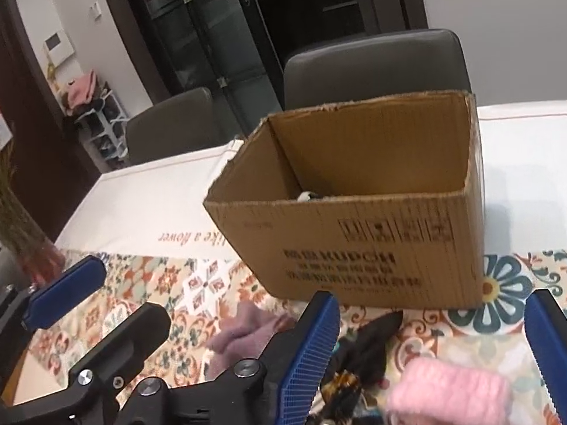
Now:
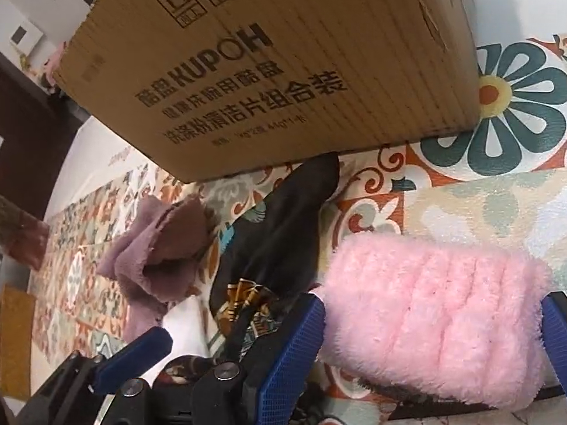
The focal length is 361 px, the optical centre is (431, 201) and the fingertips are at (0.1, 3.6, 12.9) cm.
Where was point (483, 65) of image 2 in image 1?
[486, 268]
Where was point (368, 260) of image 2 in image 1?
[431, 370]
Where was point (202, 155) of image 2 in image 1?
[304, 289]
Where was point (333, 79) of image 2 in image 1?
[418, 281]
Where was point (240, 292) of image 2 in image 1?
[343, 378]
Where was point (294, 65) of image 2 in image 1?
[400, 272]
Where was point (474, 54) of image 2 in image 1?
[483, 265]
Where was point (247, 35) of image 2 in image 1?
[384, 256]
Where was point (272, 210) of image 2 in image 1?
[364, 337]
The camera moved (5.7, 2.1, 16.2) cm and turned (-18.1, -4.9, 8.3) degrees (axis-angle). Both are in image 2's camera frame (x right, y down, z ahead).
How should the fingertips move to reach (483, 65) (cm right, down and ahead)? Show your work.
Match in image 1: (486, 268)
Lens distortion: too large to triangulate
Depth by eye ≈ 19.5 cm
Right of the camera ≈ 3.0 cm
Down from the camera ≈ -7.8 cm
Offset = (right, down, depth) − fingertips = (3.0, -7.8, 19.5) − (0.1, 3.6, 12.9) = (2.9, -11.4, 6.6) cm
Would closing now pinch that exact spot? no
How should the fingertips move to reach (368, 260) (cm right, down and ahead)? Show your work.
Match in image 1: (431, 370)
Lens distortion: noticeable, but triangulation still works here
With the camera's turn undone = (431, 370) rotated by (18.1, 4.9, -8.3) degrees = (475, 242)
Parallax in x = 475 − 368 = 107 px
Pixels from centre = 475 − 431 = 44 px
Depth = (focal length × move right − pixels from centre × move ahead) ÷ parallax = (361 × 5.7 − 44 × 16.2) ÷ 107 = (2057.7 − 712.8) ÷ 107 = 1344.9 ÷ 107 = 12.6 cm
Right of the camera = (x − centre x) × depth ÷ focal length = (368 − 431) × 12.6 ÷ 361 = -2.2 cm
Down from the camera = (y − centre y) × depth ÷ focal length = (260 − 201) × 12.6 ÷ 361 = 2.1 cm
Offset = (right, down, depth) − fingertips = (-2.2, 2.1, 12.6) − (0.1, 3.6, 12.9) = (-2.3, -1.5, -0.3) cm
Would closing now pinch that exact spot? maybe
